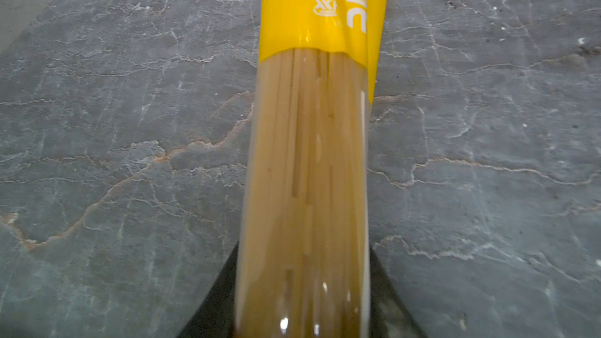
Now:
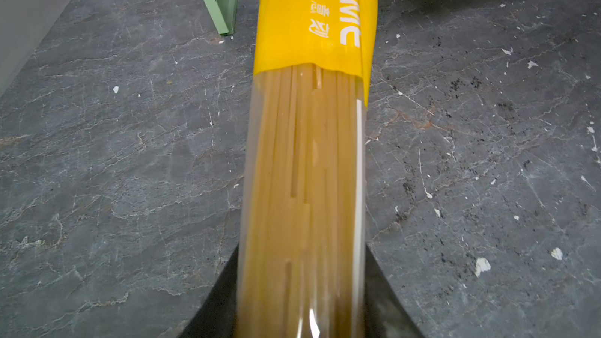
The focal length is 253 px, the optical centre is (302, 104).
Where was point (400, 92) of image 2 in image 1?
out of view
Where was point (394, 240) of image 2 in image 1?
[568, 74]
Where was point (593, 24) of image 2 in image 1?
out of view
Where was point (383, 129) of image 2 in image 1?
out of view
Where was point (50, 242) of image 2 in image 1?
[157, 9]
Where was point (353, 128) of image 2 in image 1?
moved
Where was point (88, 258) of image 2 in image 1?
[184, 25]
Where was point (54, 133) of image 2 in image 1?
out of view
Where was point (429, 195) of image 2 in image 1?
out of view
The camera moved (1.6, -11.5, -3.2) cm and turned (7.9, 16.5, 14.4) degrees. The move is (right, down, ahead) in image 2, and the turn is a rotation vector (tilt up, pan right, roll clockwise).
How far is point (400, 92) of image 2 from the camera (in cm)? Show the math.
Match in image 1: out of view, so can't triangulate
Depth ~ 25.4 cm
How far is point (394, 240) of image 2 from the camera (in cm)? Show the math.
Match in image 1: (568, 74)
Lens distortion: small, but non-square pixels can throw off triangulation
Depth ~ 18.6 cm
